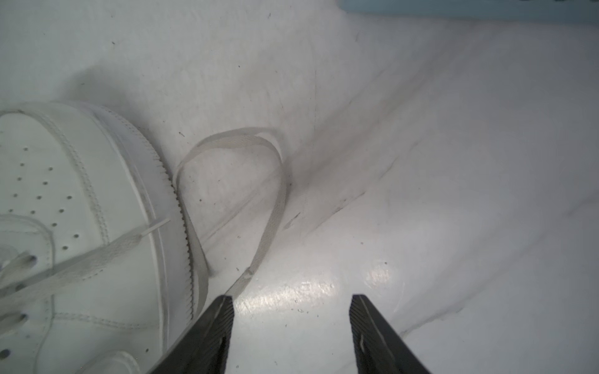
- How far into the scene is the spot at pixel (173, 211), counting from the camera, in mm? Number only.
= 152
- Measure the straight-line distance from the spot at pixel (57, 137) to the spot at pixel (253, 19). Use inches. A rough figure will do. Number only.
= 5
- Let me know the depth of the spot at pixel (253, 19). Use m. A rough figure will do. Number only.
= 0.14
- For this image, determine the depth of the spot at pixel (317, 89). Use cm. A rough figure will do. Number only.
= 14
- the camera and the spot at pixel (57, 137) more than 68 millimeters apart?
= Yes.
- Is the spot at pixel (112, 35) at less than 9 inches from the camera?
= Yes.
